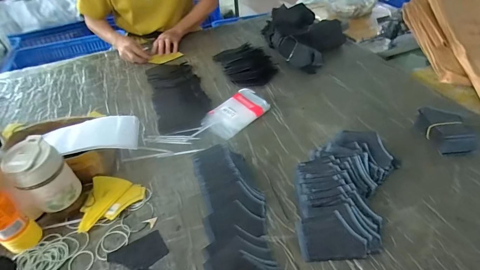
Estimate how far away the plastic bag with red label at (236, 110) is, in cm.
75.0
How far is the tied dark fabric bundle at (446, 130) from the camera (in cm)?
61.9
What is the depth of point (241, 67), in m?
0.914
